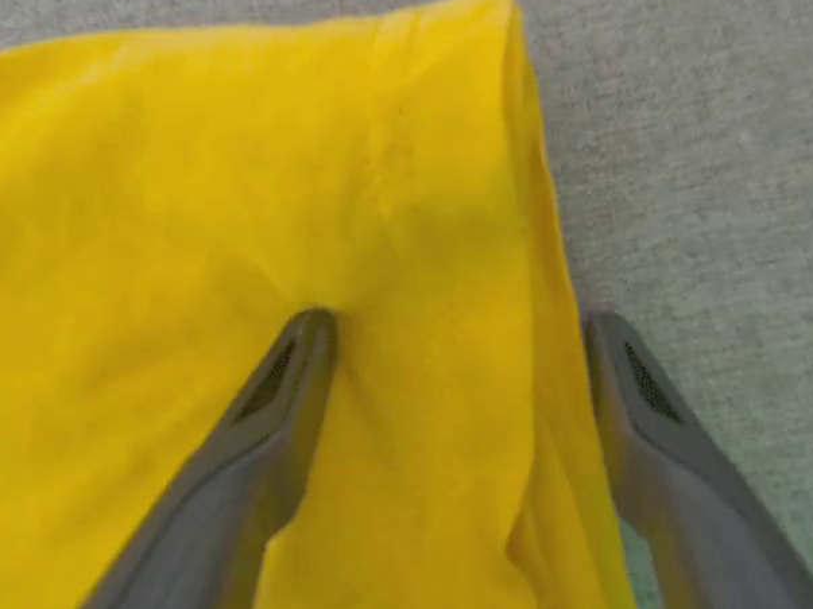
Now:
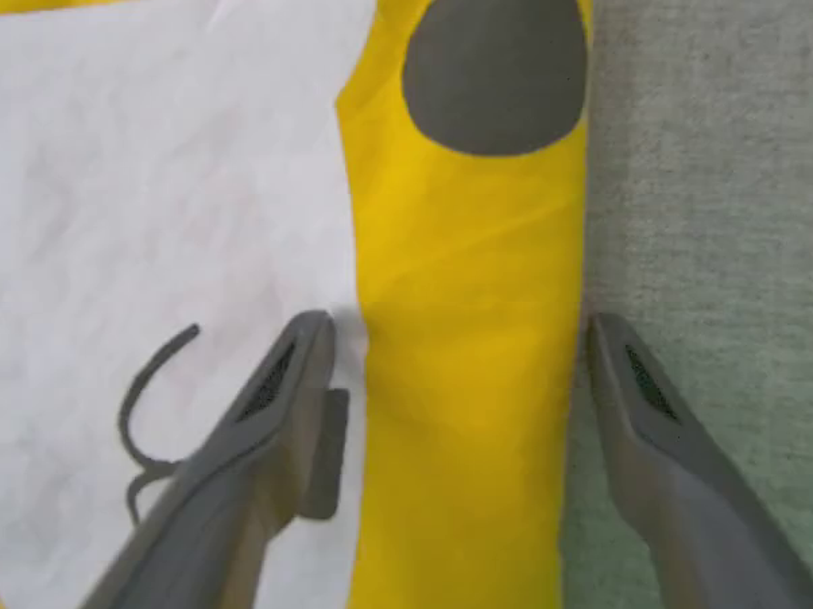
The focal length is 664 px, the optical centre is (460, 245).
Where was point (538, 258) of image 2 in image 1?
moved
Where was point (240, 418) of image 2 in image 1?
on the gripper
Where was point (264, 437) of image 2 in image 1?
on the gripper
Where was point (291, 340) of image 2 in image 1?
on the gripper
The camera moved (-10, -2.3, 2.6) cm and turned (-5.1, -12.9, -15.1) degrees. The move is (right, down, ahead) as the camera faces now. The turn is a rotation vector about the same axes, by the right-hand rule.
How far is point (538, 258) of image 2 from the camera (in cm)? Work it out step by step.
Match in image 1: it moved, so can't triangulate
Depth ≈ 9.8 cm
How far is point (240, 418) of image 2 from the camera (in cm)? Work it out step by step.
Match in image 1: it moves with the camera, so can't triangulate
Depth ≈ 8.2 cm
